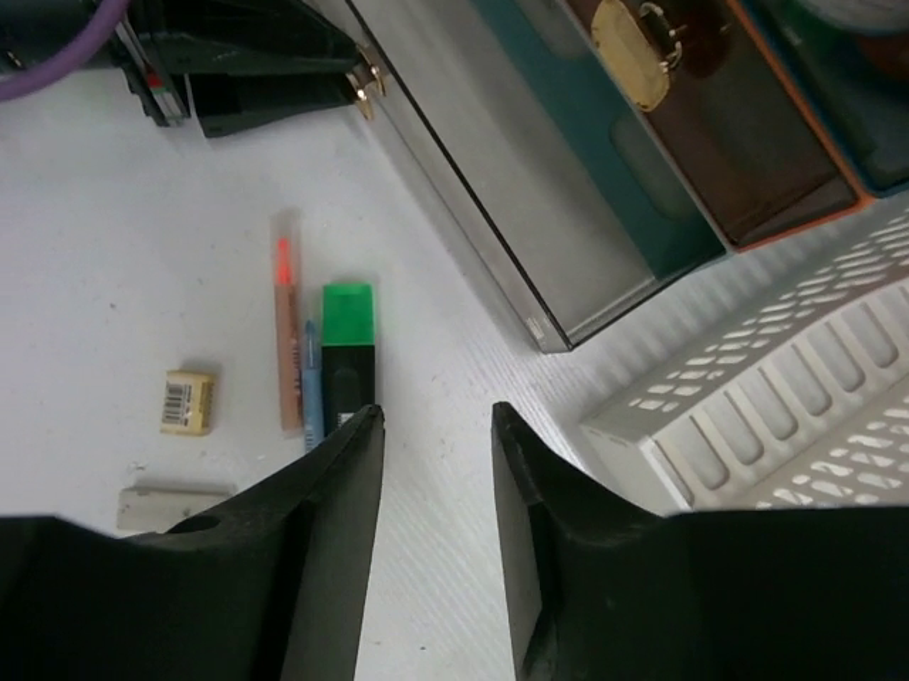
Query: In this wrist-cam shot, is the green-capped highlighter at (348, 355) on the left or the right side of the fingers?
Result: left
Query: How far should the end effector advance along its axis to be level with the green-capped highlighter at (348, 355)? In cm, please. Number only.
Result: 10.0
